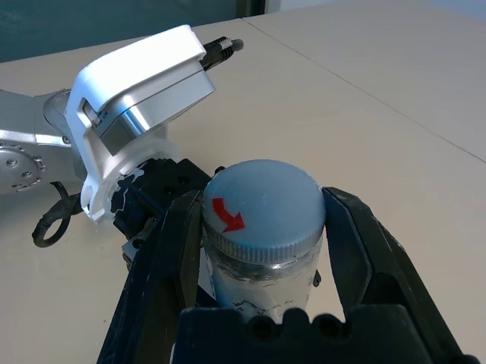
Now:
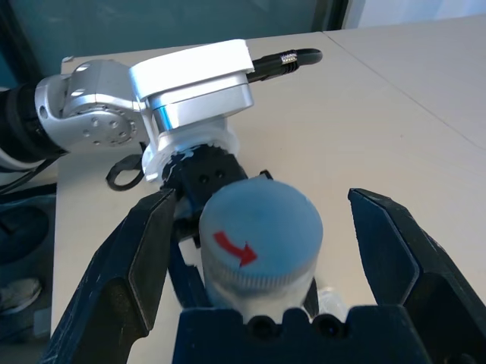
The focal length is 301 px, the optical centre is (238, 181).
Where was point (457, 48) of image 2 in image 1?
[369, 22]
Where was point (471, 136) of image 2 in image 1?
[392, 104]
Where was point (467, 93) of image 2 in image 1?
[383, 64]
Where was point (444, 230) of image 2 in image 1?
[380, 198]
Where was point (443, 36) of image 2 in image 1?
[355, 12]
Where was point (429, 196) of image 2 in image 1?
[363, 167]
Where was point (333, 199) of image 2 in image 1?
hidden
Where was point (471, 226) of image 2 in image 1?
[403, 190]
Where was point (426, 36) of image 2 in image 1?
[341, 13]
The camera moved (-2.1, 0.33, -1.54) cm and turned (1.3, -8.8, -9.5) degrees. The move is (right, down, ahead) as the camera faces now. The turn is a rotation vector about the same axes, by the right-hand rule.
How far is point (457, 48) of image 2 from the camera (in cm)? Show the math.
Match in image 1: (369, 22)
Lens distortion: small
Corrected for the turn = (369, 22) rotated by (-1.3, 8.8, 9.5) degrees = (453, 46)
Disparity in x = 453 - 457 = -4 px, too small to triangulate
Estimated depth ~ 69.3 cm
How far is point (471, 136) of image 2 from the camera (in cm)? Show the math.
Match in image 1: (392, 104)
Lens distortion: small
Corrected for the turn = (392, 104) rotated by (-1.3, 8.8, 9.5) degrees = (466, 137)
Disparity in x = 466 - 471 = -5 px, too small to triangulate
Estimated depth ~ 44.6 cm
